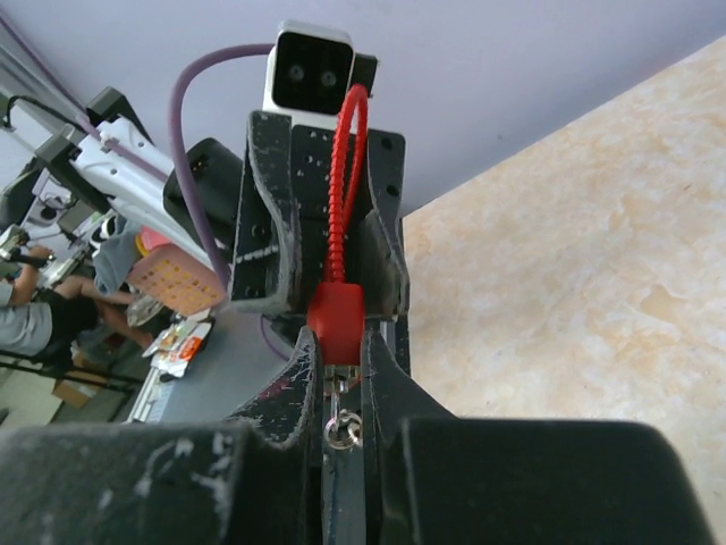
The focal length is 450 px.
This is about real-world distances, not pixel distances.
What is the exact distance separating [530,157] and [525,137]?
96 mm

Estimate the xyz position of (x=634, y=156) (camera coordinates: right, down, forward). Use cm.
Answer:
(30.2, -13.3, 48.8)

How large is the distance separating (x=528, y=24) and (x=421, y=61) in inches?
5.70

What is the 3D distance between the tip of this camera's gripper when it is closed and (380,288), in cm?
3.2

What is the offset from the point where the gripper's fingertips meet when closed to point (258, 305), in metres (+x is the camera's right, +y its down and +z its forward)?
(-0.040, -0.008, 0.035)

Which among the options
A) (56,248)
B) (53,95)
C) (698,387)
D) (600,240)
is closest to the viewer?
(698,387)

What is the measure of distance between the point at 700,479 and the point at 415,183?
564mm

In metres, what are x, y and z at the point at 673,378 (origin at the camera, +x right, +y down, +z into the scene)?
(0.230, 0.076, 0.326)

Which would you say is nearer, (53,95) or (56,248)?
(53,95)

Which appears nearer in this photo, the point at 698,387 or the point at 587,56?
the point at 698,387

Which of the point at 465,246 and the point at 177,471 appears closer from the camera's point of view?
the point at 177,471

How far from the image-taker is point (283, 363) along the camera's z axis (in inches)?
25.30

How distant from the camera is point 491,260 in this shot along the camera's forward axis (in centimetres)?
52.3

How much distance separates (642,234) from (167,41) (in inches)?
25.12

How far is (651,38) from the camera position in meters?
0.58

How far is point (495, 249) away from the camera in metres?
0.53

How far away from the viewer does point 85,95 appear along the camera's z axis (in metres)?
0.67

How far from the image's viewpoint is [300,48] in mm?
232

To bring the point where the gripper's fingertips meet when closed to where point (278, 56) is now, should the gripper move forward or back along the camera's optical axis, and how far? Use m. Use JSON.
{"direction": "forward", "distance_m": 0.083}

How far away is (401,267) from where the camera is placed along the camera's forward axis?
0.16 metres

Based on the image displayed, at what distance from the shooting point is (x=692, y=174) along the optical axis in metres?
0.43

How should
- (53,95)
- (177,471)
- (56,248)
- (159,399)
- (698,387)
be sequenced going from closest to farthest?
1. (177,471)
2. (698,387)
3. (53,95)
4. (159,399)
5. (56,248)

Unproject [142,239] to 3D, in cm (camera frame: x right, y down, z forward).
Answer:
(-40.6, -6.9, 81.4)

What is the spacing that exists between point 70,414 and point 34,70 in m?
3.89

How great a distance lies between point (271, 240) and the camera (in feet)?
0.68

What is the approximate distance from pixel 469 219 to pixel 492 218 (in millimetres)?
39

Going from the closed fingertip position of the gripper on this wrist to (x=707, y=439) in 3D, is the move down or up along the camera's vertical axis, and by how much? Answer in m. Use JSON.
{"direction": "down", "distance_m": 0.088}
